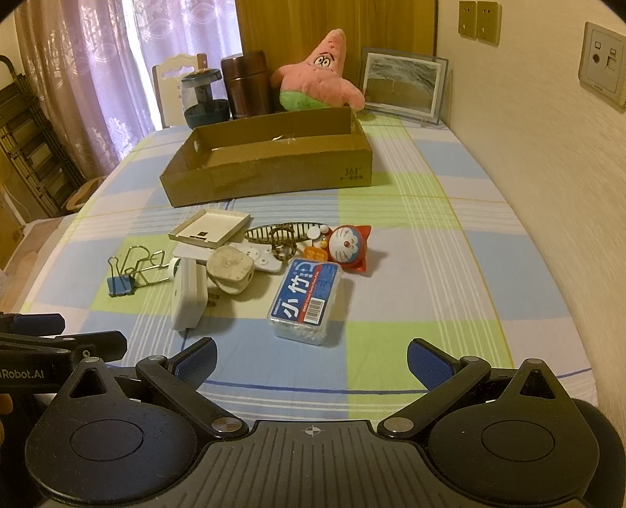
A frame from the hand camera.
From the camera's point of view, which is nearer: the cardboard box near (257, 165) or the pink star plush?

The cardboard box.

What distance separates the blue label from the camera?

11.1 inches.

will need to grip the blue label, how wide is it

1.9 inches.

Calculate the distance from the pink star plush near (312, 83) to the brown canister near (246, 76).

6.1 inches.

